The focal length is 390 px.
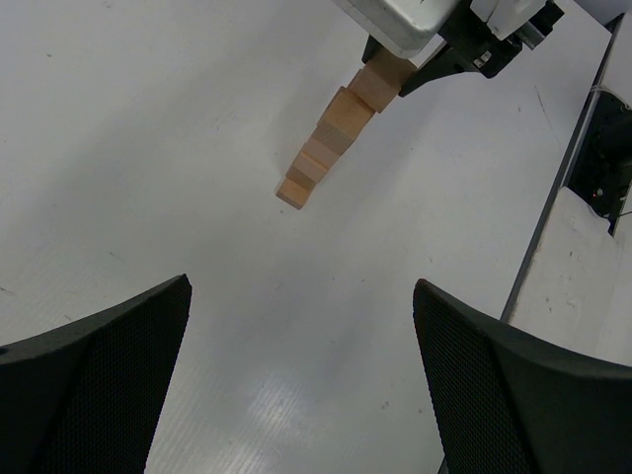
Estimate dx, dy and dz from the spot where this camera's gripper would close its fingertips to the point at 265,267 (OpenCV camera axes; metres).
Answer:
(-0.043, 0.010, 0.236)

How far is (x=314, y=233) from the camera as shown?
1.340ft

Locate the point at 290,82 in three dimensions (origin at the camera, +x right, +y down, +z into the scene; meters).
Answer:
(-0.027, -0.180, 0.441)

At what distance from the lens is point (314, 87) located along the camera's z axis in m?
0.448

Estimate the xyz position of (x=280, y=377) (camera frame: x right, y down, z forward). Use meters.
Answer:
(-0.032, 0.131, 0.366)

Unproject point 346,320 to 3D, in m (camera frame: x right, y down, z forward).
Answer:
(0.032, 0.083, 0.397)

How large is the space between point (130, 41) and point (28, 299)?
271mm

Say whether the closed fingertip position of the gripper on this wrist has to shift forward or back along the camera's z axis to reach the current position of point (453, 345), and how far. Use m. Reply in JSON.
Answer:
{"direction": "back", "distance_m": 0.045}

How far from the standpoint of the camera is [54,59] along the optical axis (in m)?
0.371

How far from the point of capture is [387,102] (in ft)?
0.917

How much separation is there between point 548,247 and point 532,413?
1.643ft

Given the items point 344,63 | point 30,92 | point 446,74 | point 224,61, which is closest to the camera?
point 446,74

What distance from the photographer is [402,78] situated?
0.872ft

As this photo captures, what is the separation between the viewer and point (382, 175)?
1.472 ft

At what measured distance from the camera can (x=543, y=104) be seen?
0.555 metres

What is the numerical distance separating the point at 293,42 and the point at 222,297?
30.7 cm

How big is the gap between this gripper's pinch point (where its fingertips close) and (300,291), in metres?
0.244

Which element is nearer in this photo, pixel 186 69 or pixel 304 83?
pixel 186 69

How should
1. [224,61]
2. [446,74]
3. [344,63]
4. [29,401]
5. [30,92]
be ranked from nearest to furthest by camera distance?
[29,401] → [446,74] → [30,92] → [224,61] → [344,63]

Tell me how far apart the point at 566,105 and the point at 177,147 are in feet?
1.818

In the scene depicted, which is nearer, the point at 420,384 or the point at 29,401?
the point at 29,401

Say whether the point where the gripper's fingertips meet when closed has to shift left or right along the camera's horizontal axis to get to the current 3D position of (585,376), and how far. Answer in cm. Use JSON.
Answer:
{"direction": "right", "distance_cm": 4.7}

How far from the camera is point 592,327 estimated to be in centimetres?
48.7

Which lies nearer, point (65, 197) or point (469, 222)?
point (65, 197)

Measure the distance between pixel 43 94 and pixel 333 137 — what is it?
0.927 ft

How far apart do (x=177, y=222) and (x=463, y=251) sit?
1.058ft

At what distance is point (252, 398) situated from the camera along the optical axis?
0.355m
